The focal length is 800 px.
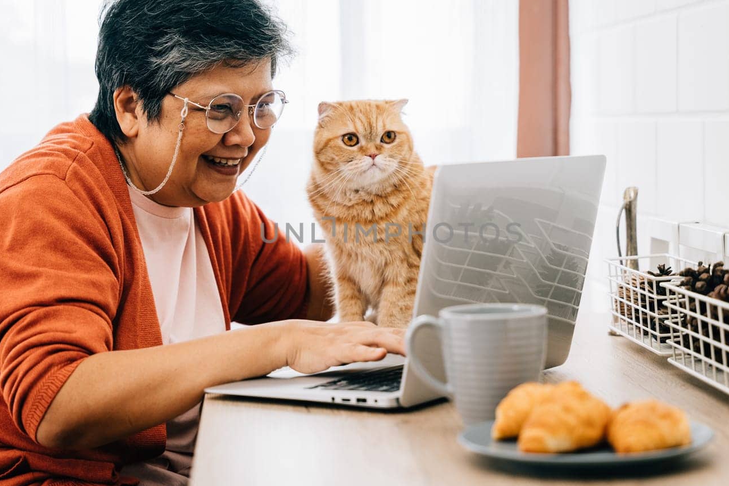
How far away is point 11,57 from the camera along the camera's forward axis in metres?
2.13

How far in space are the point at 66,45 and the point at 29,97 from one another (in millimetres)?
169

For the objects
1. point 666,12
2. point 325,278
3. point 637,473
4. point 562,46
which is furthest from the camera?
point 562,46

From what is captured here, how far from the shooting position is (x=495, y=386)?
75 cm

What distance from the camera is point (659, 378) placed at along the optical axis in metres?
1.02

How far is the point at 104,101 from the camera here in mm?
1391

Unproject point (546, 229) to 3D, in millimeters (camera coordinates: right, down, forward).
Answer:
(223, -17, 968)

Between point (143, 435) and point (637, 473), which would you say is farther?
point (143, 435)

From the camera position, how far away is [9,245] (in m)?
1.07

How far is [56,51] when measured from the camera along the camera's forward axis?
6.99 feet

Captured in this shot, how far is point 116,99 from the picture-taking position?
1.34 m

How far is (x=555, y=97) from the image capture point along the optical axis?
2222 mm

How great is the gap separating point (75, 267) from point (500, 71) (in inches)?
58.3

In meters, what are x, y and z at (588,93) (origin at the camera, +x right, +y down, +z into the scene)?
(0.56, -0.37, 1.97)

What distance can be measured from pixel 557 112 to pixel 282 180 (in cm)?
79

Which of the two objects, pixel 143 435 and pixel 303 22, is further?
pixel 303 22

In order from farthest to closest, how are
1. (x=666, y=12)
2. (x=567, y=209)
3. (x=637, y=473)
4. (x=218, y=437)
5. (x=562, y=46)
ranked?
(x=562, y=46) > (x=666, y=12) > (x=567, y=209) > (x=218, y=437) > (x=637, y=473)

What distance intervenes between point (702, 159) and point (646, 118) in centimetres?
28

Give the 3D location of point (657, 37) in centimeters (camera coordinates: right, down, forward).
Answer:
(56, -39, 150)

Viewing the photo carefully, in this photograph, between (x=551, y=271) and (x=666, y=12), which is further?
(x=666, y=12)

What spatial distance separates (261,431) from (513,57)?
1651mm

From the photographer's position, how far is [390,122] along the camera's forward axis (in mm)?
1547

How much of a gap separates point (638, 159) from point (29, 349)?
1.19m
